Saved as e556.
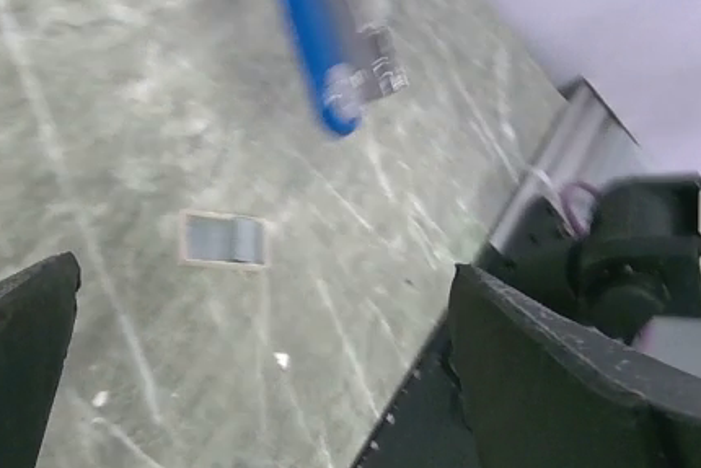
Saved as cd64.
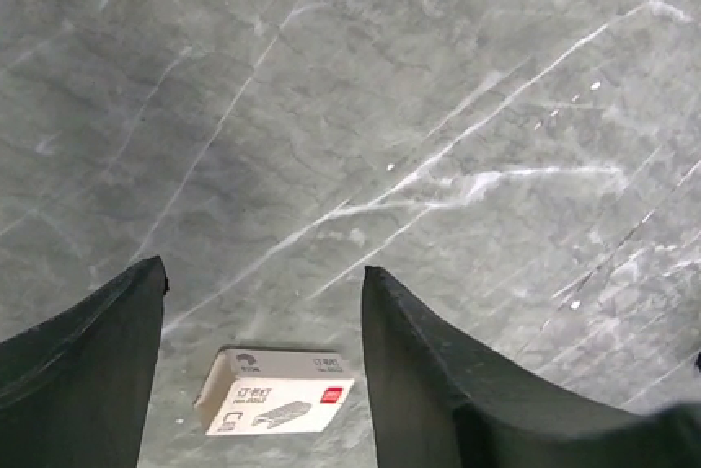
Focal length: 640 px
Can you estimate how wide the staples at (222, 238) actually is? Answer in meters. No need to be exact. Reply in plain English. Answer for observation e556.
To fit around the staples at (222, 238), the fingers should spread 0.03 m.
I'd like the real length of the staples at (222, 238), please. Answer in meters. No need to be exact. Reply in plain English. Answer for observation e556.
The span of the staples at (222, 238) along its longest direction is 0.05 m.
